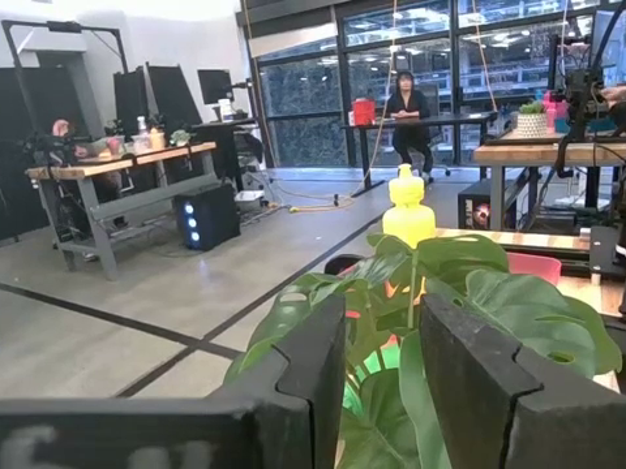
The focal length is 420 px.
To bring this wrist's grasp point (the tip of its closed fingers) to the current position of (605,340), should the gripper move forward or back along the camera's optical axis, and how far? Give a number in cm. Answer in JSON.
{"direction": "forward", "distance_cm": 8.1}

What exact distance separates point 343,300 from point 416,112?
4.480 m

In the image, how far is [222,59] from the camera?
5.298 m

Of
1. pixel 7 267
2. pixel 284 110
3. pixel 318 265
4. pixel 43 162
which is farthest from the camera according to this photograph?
pixel 284 110

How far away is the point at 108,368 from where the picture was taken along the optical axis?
2180mm

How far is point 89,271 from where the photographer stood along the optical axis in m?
3.602

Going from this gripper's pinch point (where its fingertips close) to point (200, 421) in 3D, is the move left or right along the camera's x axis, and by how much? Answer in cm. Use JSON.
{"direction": "left", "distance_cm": 2.9}

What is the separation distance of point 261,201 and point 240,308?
2448mm

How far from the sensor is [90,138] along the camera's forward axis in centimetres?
343.0

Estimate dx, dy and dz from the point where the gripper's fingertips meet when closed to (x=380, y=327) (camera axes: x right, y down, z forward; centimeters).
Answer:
(1.3, 2.5, 9.2)

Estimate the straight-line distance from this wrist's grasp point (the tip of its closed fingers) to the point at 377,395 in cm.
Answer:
9.6

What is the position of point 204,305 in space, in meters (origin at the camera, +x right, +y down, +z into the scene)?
(-0.681, 0.450, 2.727)

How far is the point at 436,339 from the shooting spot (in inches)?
3.46

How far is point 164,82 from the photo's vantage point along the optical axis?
4208 mm

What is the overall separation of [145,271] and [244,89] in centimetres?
261.8

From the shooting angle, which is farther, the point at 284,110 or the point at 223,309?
the point at 284,110

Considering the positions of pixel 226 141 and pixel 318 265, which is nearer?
pixel 318 265

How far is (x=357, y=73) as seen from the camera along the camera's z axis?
4.987 m

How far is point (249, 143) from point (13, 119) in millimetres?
2293

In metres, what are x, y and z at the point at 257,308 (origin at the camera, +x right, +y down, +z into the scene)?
(-0.331, 0.448, 2.598)

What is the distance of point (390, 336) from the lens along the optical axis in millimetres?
200

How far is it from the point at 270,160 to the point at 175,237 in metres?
2.145

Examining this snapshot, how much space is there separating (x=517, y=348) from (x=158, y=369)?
7.468 feet

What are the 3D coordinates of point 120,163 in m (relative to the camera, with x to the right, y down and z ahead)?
(-1.420, -0.527, 3.256)

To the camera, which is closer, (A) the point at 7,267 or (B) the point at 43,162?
(B) the point at 43,162

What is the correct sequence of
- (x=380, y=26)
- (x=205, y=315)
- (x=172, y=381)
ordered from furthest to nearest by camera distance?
1. (x=380, y=26)
2. (x=205, y=315)
3. (x=172, y=381)

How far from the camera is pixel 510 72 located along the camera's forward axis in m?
4.115
